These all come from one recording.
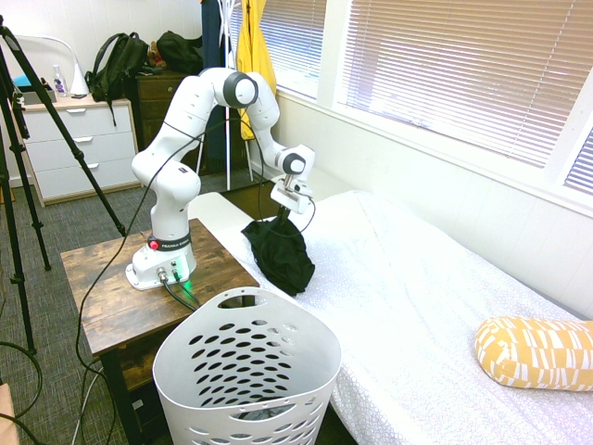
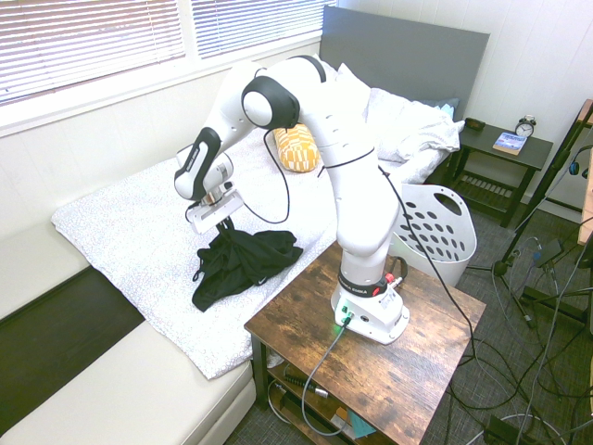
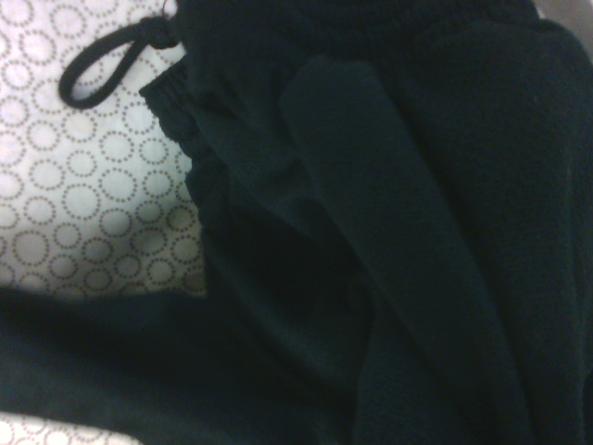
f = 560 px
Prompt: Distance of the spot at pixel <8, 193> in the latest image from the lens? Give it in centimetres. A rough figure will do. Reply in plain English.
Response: About 25 cm from the camera.

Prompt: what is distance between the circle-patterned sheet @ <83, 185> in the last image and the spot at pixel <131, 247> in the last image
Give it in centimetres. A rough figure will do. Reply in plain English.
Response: Somewhere around 4 cm.

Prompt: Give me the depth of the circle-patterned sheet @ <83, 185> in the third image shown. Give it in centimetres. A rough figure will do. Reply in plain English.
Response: I'd estimate 25 cm.

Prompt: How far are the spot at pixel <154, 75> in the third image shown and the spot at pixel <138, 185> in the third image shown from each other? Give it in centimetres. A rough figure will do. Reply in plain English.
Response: 5 cm

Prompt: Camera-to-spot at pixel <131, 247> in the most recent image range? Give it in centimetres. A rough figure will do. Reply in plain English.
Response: It's about 27 cm away.

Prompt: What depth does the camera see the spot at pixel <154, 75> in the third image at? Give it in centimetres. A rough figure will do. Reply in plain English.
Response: Somewhere near 24 cm.

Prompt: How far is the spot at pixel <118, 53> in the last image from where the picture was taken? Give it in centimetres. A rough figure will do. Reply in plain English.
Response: 23 cm, roughly.

